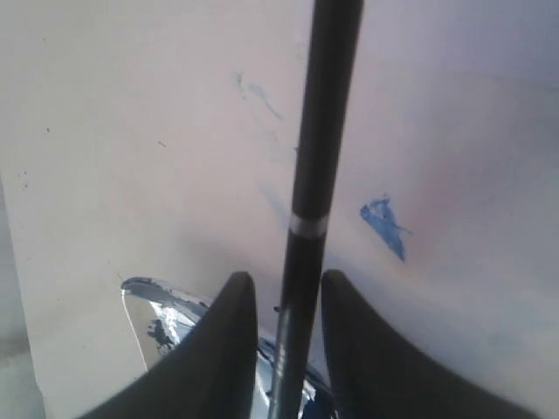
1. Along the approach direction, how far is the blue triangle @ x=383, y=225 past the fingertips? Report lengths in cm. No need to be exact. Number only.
2
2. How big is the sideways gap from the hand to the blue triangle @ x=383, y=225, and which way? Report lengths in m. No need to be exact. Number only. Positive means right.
0.03
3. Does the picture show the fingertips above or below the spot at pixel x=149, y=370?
above
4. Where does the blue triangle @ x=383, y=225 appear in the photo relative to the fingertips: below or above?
above
